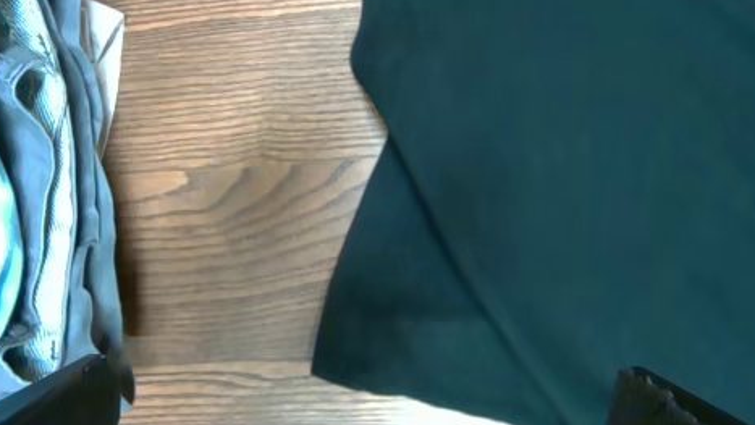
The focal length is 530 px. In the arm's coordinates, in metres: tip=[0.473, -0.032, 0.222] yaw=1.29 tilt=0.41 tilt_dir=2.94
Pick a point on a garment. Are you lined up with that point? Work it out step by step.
Garment: pixel (615, 58)
Spot straight below the gripper: (378, 237)
Error right in the picture ~ 0.138 m
Error up in the picture ~ 0.106 m
Picture right, in the arm's axes = (cos(yaw), sin(yaw)) = (cos(1.29), sin(1.29)) = (0.277, 0.961)
Picture up, in the arm's axes = (-sin(yaw), cos(yaw)) = (-0.961, 0.277)
Move = error right * picture right + error up * picture up = 0.138 * (0.277, 0.961) + 0.106 * (-0.961, 0.277) = (-0.064, 0.162) m
Goal = tip + move = (0.473, -0.032) + (-0.064, 0.162) = (0.409, 0.130) m
Length of the move = sqrt((-0.064)**2 + 0.162**2) = 0.174 m
Lined up (within 0.02 m)? 0.174 >= 0.02, so no
